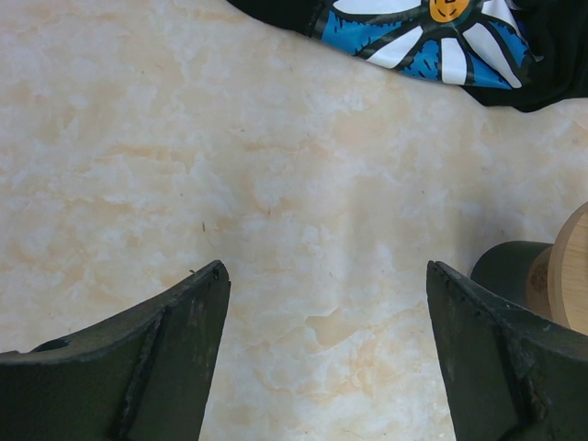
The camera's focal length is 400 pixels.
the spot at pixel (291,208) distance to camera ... 35 centimeters
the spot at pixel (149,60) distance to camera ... 37 centimeters
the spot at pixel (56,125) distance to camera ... 36 centimeters
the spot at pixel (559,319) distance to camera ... 20 centimeters
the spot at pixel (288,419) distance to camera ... 32 centimeters
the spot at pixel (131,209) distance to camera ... 34 centimeters
